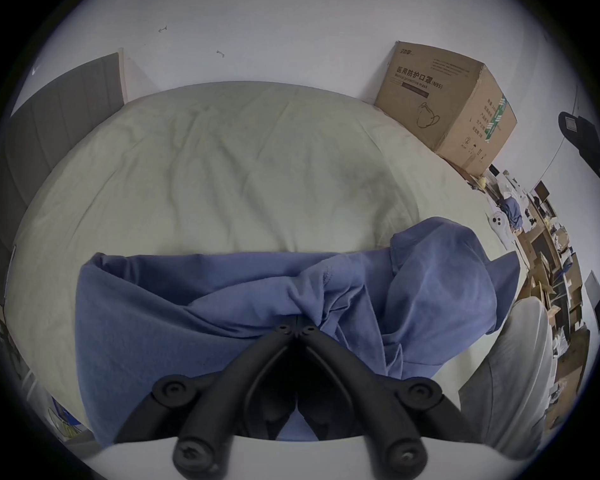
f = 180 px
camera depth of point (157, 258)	4.2 in
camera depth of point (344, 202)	8.2 in
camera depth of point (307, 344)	2.9 in
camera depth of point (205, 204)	6.5 in
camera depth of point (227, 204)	6.7 in
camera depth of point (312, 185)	8.4 in
